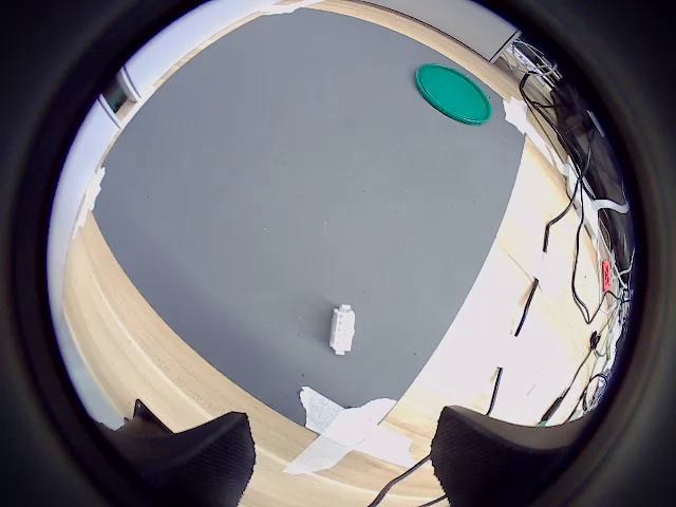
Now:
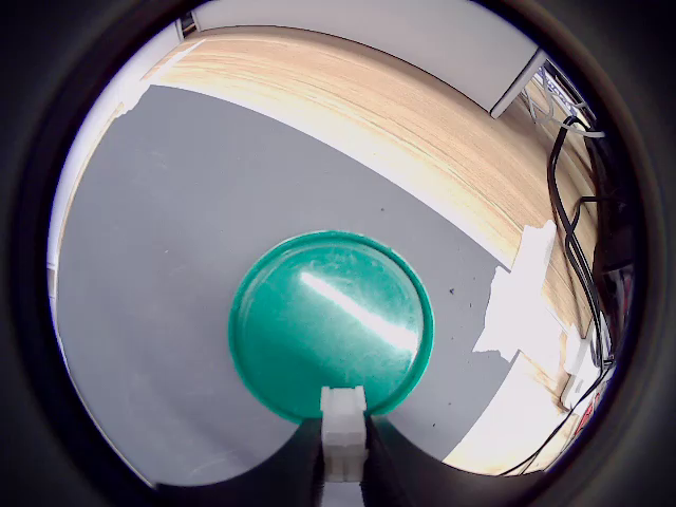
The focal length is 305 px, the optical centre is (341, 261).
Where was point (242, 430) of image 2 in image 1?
[422, 120]
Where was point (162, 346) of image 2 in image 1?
[370, 82]
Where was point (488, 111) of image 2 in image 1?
[488, 60]
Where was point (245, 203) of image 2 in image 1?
[410, 53]
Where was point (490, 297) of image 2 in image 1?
[504, 106]
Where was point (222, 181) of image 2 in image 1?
[396, 46]
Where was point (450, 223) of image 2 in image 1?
[482, 81]
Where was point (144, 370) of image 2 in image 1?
[347, 92]
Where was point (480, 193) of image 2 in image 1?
[490, 79]
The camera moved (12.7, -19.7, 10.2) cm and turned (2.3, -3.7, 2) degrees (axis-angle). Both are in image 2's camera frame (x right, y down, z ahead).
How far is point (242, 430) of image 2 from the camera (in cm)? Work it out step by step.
Same point in image 1: (422, 120)
Lens distortion: too large to triangulate
Estimated depth: about 11.3 cm
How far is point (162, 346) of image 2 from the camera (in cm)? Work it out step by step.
Same point in image 1: (370, 82)
Lens distortion: too large to triangulate
Estimated depth: about 11.8 cm
